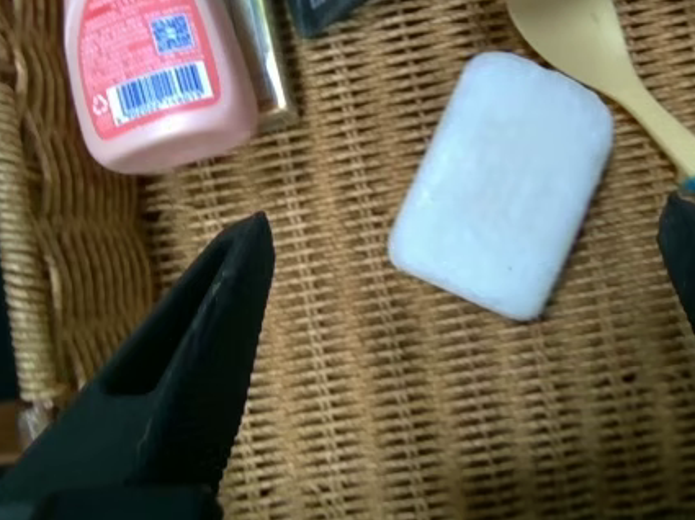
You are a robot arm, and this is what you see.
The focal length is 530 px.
7.5 cm wide hole, the white soap bar at pixel (489,219) pass or not
Return a boolean. -> True
real length of the white soap bar at pixel (489,219)? Round it. -> I make the white soap bar at pixel (489,219) about 8 cm.
What is the distance between the camera and the white soap bar at pixel (489,219)? Round it. -> Around 18 cm.
